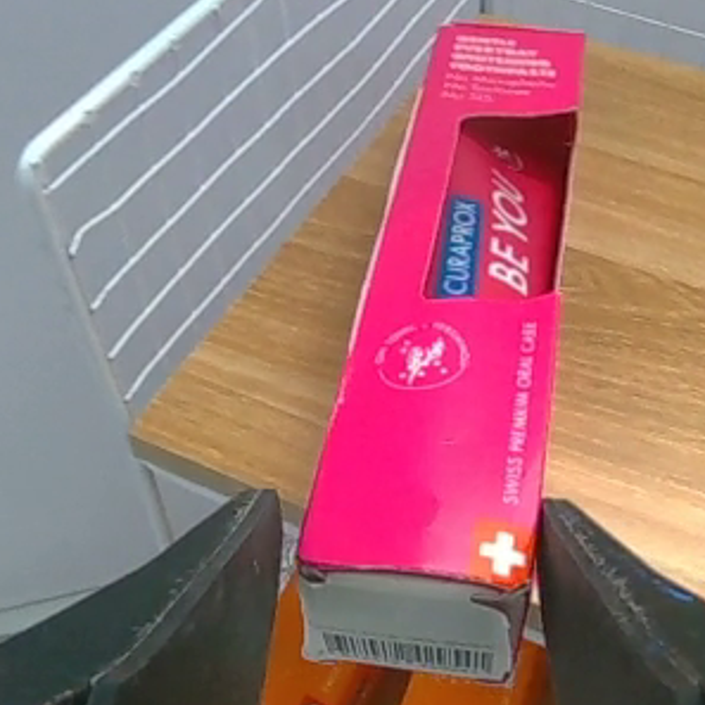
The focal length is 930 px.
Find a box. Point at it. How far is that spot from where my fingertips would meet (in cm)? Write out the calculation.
Where the fingertips would meet: pixel (404, 515), depth ≈ 14.9 cm
Box: pixel (418, 530), depth ≈ 13.5 cm
Ahead = object depth - fingertip depth = 13.5 - 14.9 = -1.4 cm
Right of the fingertips ≈ 0.2 cm
Down from the fingertips ≈ 0.1 cm
Distance = √(ahead² + right² + down²) = √((-1.4)² + 0.2² + 0.1²) = 1.4 cm
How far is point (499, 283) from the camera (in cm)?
17.6
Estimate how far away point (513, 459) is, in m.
0.143
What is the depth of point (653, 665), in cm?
8.1
